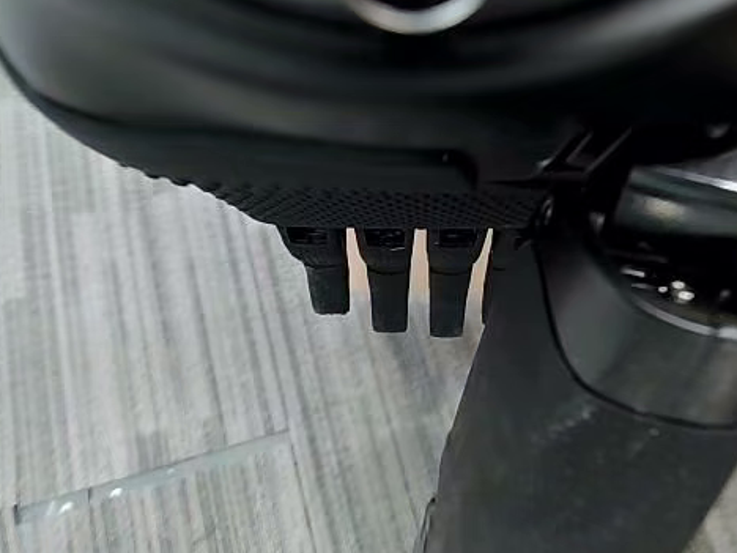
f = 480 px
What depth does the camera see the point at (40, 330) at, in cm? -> 63.4
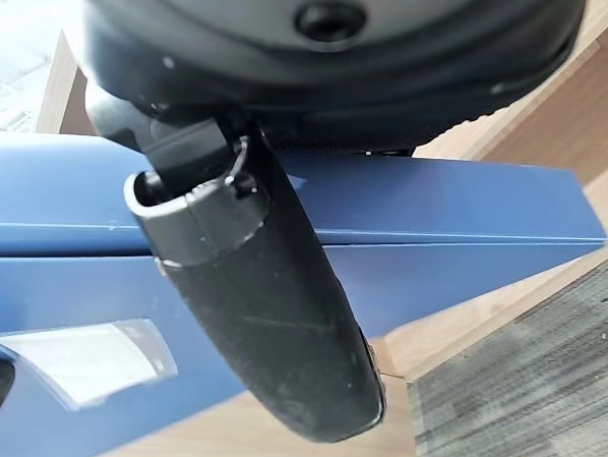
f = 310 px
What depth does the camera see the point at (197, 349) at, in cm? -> 13.3
